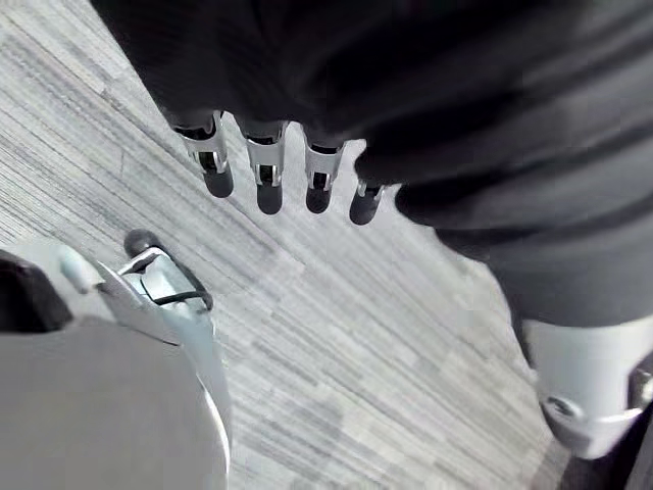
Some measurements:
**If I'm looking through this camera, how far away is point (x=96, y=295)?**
Its depth is about 6.1 inches.

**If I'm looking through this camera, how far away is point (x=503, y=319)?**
Its depth is about 36.9 inches.

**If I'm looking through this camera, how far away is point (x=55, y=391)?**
Its depth is about 4.0 inches.

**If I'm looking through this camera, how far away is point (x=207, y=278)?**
Its depth is about 22.9 inches.

